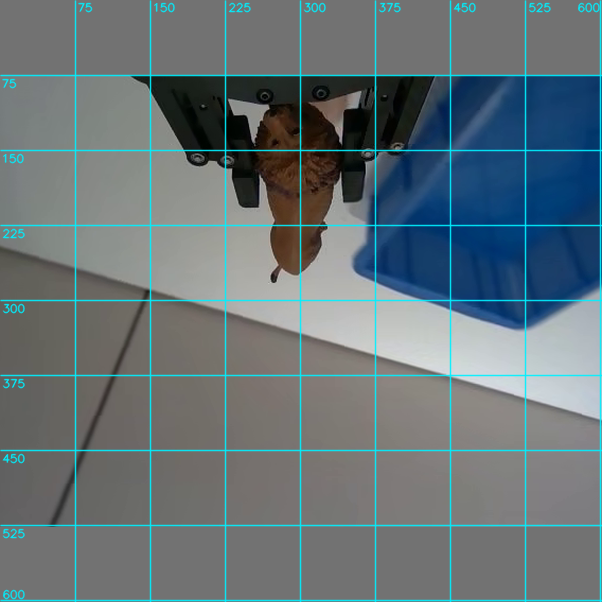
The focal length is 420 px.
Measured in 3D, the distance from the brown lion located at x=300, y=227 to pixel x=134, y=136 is 24 centimeters.
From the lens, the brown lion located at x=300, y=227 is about 17 centimeters away.
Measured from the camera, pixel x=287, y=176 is 15 centimeters away.
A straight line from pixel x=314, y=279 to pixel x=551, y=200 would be 24 centimeters long.
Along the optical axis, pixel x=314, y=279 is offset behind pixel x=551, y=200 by 14 centimeters.
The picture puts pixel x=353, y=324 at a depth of 54 centimeters.
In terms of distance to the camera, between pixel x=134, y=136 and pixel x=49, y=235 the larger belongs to pixel x=49, y=235.
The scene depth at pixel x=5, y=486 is 39 centimeters.
